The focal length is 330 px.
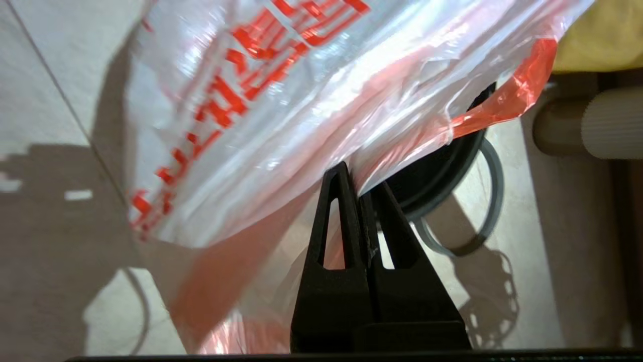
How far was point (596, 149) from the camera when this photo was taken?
634 mm

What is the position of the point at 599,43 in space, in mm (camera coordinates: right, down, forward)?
(499, -252, 579)

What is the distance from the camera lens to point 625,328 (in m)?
1.088

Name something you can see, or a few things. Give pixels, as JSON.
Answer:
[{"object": "film", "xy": [281, 115]}]

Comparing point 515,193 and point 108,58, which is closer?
point 108,58

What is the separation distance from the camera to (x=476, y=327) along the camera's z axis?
0.730 metres

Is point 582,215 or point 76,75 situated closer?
point 76,75

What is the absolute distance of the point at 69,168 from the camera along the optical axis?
0.367 m

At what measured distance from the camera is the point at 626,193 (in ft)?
3.186

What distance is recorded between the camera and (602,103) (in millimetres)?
627

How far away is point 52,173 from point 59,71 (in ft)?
0.367

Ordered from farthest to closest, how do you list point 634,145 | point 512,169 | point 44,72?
point 512,169, point 634,145, point 44,72

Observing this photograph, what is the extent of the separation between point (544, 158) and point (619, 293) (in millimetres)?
652

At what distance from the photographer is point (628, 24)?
54.3 centimetres

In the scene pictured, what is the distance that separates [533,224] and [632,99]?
1.108ft

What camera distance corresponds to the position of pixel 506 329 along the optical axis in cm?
78.5

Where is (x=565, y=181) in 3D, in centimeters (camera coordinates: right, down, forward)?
(65.2, -0.9, 86.1)

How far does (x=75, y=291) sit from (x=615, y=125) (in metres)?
0.887
